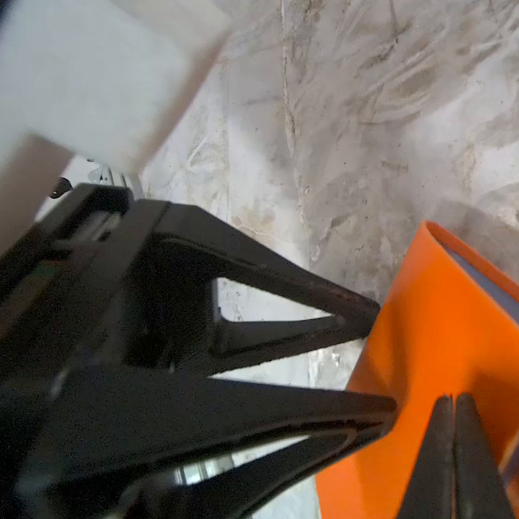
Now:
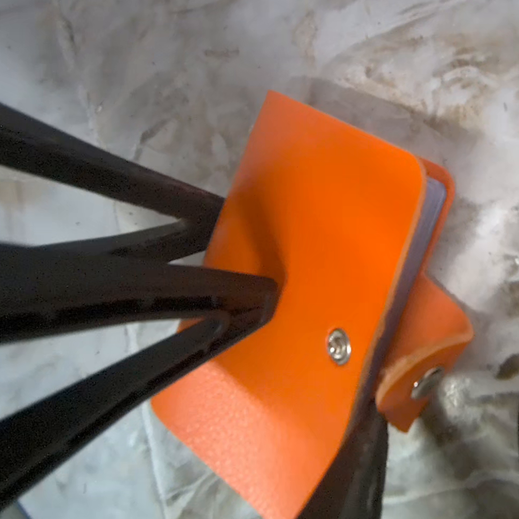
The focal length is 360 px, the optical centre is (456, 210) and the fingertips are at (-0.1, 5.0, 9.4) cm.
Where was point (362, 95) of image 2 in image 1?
[511, 237]
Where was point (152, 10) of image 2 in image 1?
[347, 118]
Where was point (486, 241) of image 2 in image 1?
out of view
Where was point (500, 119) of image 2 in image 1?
out of view
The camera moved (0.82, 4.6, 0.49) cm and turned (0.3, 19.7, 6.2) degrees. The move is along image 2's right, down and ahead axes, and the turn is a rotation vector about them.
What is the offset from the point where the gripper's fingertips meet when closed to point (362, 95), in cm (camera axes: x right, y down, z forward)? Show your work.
Same point in image 1: (511, 237)
Lens distortion: small
With the camera's turn undone = (511, 237) rotated by (-0.3, -19.7, -6.2) degrees = (389, 240)
Parallax in y = 240 - 95 = 145 px
Pixels from centre = 240 - 210 = 30 px
Depth = (focal length × move down - pixels from centre × move ahead) / parallax = (360 × 4.6 - 30 × 0.49) / 145 = (1656 - 14.7) / 145 = 1641.3 / 145 = 11.3 cm
Right of the camera ≈ -3.0 cm
Down from the camera ≈ -3.4 cm
Offset = (right, down, depth) - fingertips = (-3.0, -3.4, 11.3) - (-0.1, 5.0, 9.4) = (-2.9, -8.4, 1.9) cm
Is that point where the fingertips would close? no
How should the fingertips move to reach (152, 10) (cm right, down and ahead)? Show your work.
Same point in image 1: (347, 118)
Lens distortion: small
With the camera's turn undone = (347, 118) rotated by (-0.3, -19.7, -6.2) degrees = (178, 124)
Parallax in y = 124 - 10 = 114 px
Pixels from centre = 124 - 210 = -86 px
Depth = (focal length × move down - pixels from centre × move ahead) / parallax = (360 × 4.6 - (-86) × 0.49) / 114 = (1656 - (-42.14)) / 114 = 1698.14 / 114 = 14.9 cm
Right of the camera ≈ -12.6 cm
Down from the camera ≈ -7.8 cm
Offset = (right, down, depth) - fingertips = (-12.6, -7.8, 14.9) - (-0.1, 5.0, 9.4) = (-12.5, -12.8, 5.5) cm
Is that point where the fingertips would close? no
